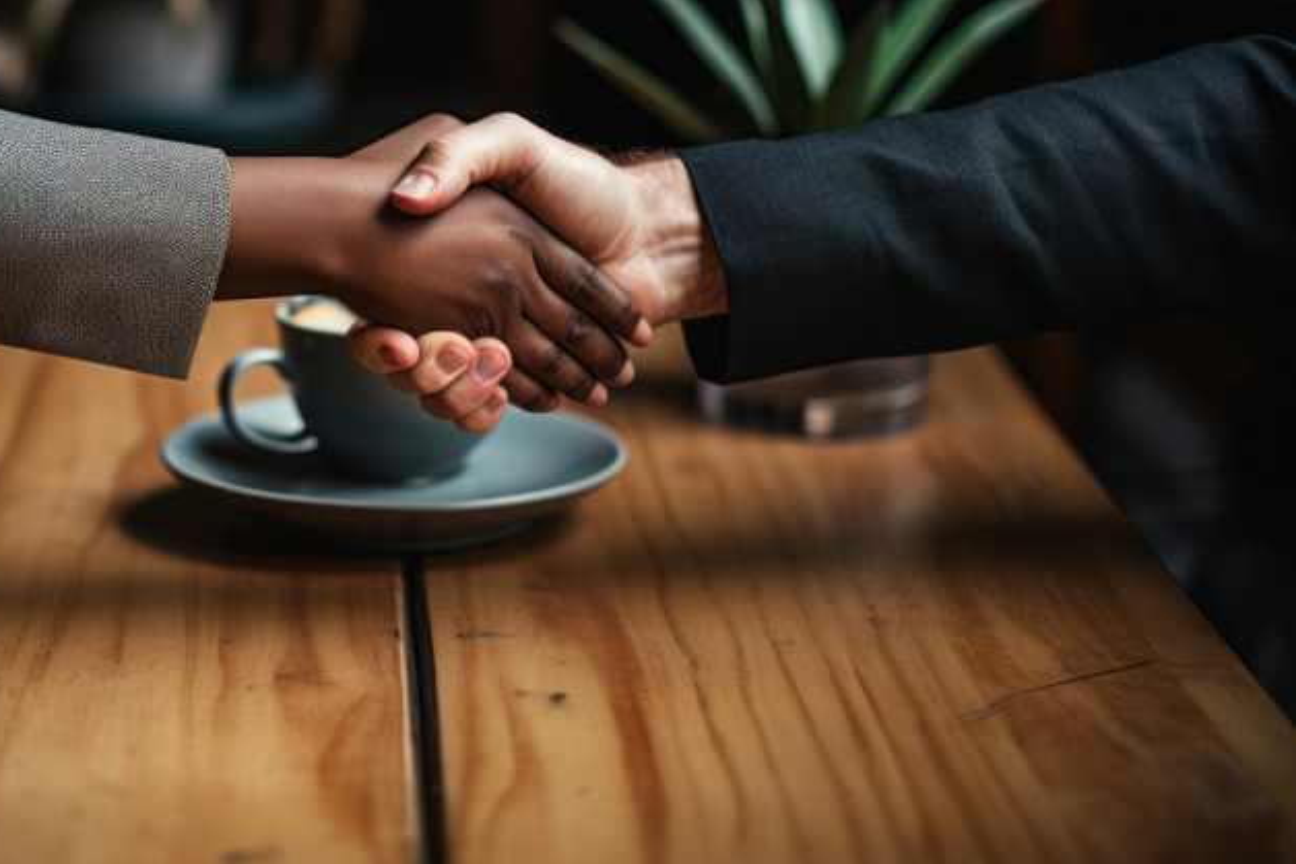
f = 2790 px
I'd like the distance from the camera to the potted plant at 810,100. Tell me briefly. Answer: From where the picture was taken, the potted plant at 810,100 is about 106.7 centimetres away.
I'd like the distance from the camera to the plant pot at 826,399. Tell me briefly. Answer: From where the picture was taken, the plant pot at 826,399 is about 102.6 centimetres away.
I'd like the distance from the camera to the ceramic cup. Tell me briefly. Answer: From where the picture was taken, the ceramic cup is about 93.8 centimetres away.
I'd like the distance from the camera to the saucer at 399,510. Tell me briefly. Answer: From where the picture was taken, the saucer at 399,510 is about 89.7 centimetres away.
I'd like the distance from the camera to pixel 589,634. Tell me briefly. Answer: From where the picture was taken, pixel 589,634 is about 85.8 centimetres away.
